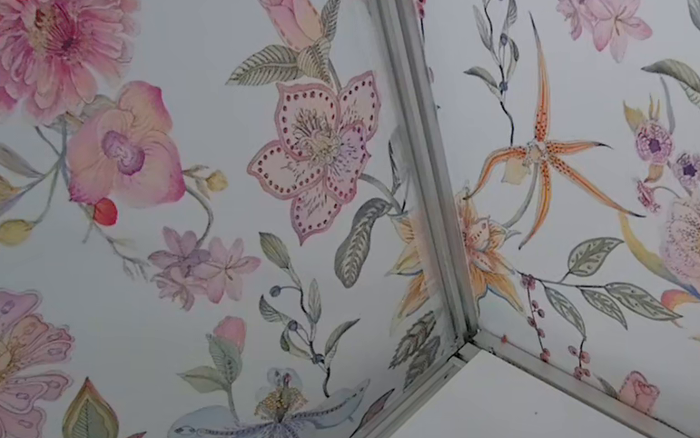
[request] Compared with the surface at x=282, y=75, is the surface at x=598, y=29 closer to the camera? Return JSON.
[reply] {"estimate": true}
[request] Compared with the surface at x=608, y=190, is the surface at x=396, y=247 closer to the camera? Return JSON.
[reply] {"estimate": false}
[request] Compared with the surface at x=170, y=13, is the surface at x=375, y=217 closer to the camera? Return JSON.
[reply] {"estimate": false}
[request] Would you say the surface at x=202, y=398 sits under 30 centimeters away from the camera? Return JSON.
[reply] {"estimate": false}
